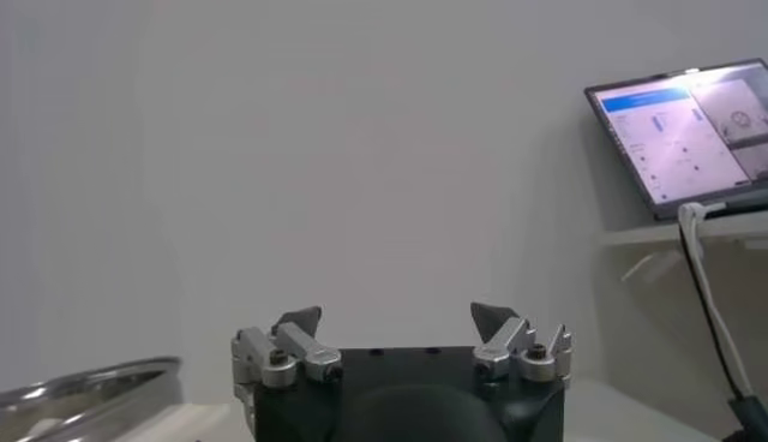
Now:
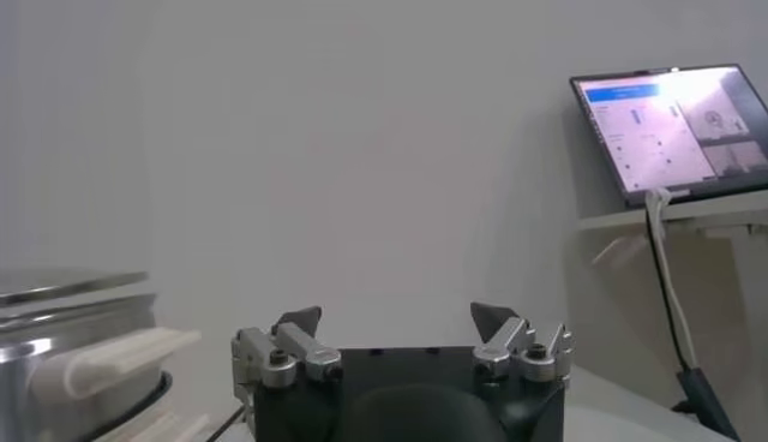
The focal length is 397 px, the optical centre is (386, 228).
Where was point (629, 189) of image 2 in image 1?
[656, 200]
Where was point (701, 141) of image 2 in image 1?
[729, 143]
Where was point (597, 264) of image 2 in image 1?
[627, 280]
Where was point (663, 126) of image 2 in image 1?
[687, 131]
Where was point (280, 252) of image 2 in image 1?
[300, 287]
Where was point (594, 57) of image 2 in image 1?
[608, 64]
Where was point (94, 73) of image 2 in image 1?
[107, 122]
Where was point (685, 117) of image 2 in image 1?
[710, 119]
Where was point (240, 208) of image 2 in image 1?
[257, 245]
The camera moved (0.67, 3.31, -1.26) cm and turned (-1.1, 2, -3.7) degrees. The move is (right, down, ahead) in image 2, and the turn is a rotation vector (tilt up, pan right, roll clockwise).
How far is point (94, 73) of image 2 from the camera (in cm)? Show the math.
Same point in image 1: (107, 122)
Lens distortion: small
With the camera's turn undone = (107, 122) rotated by (1.1, -2, 3.7) degrees = (92, 92)
Parallax in y = 92 - 73 = 19 px
Pixels from centre = 92 - 228 = -136 px
Depth = (focal length * move down - pixels from centre * move ahead) / parallax = (397 * 3.31 - (-136) * (-1.26)) / 19 = (1314.07 - 171.36) / 19 = 1142.71 / 19 = 60.1 cm
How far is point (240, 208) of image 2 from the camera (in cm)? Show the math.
Same point in image 1: (257, 245)
Lens distortion: small
With the camera's turn undone = (257, 245) rotated by (1.1, -2, 3.7) degrees = (241, 229)
Parallax in y = 229 - 208 = 21 px
Pixels from centre = 229 - 228 = 1 px
Depth = (focal length * move down - pixels from centre * move ahead) / parallax = (397 * 3.31 - 1 * (-1.26)) / 21 = (1314.07 - (-1.26)) / 21 = 1315.33 / 21 = 62.6 cm
